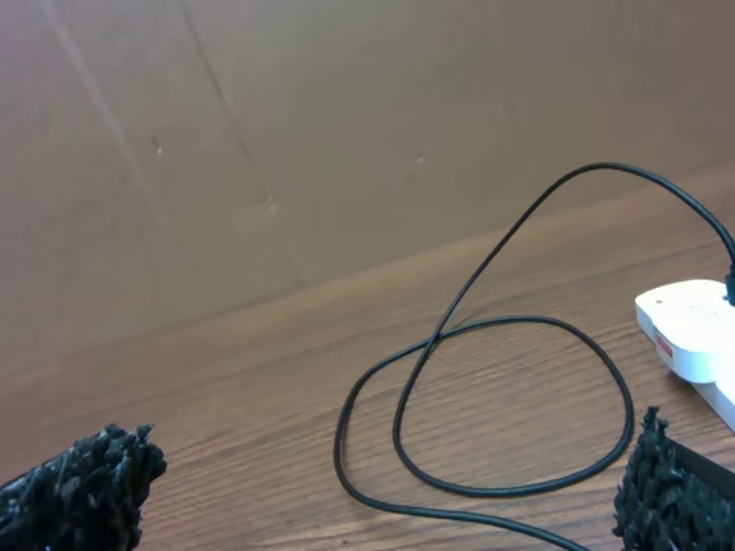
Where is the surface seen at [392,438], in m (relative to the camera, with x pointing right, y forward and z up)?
(0.019, 0.359, -0.118)

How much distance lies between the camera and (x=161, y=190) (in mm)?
622

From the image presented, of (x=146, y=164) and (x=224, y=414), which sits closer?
(x=224, y=414)

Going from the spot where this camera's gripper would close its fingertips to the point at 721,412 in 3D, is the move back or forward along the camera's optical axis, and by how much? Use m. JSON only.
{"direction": "forward", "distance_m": 0.179}

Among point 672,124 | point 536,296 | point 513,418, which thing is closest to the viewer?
point 513,418

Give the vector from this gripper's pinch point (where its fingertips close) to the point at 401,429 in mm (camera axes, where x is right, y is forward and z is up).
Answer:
(22, 271, -79)

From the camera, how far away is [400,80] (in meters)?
0.55

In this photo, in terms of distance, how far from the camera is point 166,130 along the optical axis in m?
0.59

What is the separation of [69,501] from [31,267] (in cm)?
72.7

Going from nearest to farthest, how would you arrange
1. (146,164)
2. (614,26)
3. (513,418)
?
(513,418)
(614,26)
(146,164)

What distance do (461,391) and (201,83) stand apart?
439 mm

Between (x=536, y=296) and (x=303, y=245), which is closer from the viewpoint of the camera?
(x=536, y=296)

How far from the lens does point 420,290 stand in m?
0.54

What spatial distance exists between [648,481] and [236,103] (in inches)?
22.56

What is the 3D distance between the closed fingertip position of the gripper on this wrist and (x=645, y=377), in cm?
29.5

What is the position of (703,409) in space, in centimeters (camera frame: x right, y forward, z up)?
(20.1, 28.6, -8.0)

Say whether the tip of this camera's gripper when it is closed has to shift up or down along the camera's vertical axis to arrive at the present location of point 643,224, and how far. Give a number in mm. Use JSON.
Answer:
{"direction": "up", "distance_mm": 87}

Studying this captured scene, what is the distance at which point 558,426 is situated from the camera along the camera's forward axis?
0.32m

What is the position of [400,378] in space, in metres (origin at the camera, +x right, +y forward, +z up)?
(0.028, 0.418, -0.087)

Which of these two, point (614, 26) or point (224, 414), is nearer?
point (224, 414)

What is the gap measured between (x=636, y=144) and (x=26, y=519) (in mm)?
627

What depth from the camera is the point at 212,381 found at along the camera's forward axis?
525mm

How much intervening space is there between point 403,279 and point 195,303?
299 millimetres

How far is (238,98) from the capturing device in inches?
22.35

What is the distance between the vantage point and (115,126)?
0.59m

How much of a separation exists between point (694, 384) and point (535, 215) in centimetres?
33.2

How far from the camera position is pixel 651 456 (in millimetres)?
85
